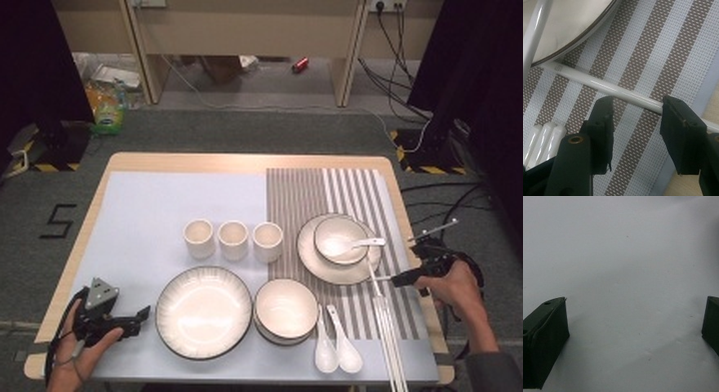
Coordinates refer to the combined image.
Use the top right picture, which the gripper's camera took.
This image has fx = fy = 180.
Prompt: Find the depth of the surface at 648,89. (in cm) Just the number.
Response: 11.7

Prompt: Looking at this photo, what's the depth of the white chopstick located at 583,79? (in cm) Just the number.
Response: 12.5

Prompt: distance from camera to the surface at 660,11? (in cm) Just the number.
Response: 11.9

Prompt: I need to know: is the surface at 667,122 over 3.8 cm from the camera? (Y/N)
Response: Y

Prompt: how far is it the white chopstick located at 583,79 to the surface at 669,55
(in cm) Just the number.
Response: 6.1

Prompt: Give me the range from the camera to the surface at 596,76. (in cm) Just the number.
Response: 12.5

